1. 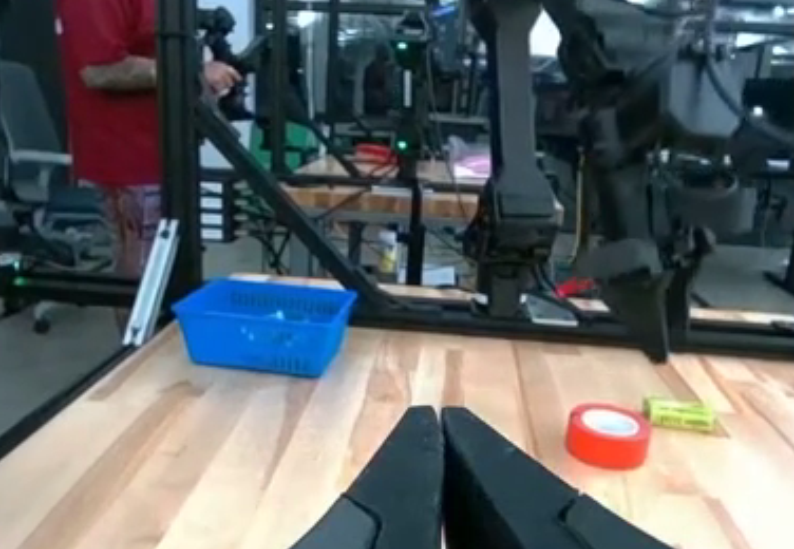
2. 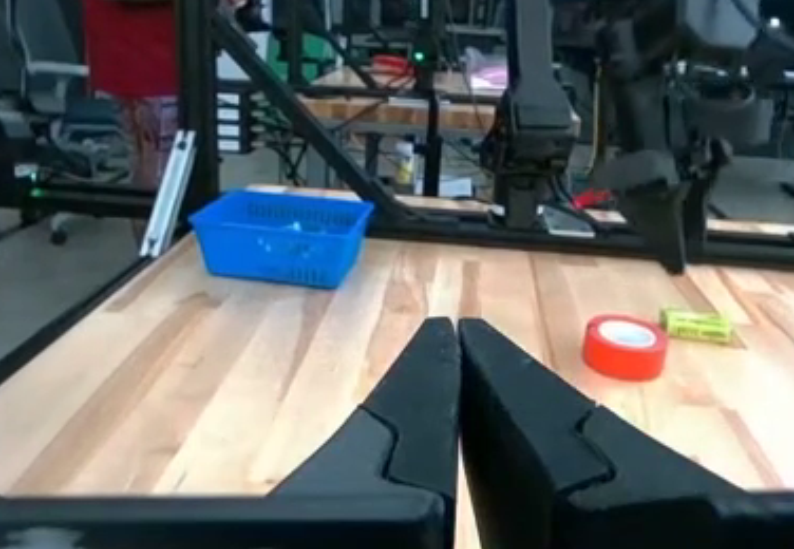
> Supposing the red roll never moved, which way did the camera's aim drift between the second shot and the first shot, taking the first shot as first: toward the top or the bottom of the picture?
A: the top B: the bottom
B: the bottom
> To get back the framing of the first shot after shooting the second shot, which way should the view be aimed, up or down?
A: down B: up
B: up
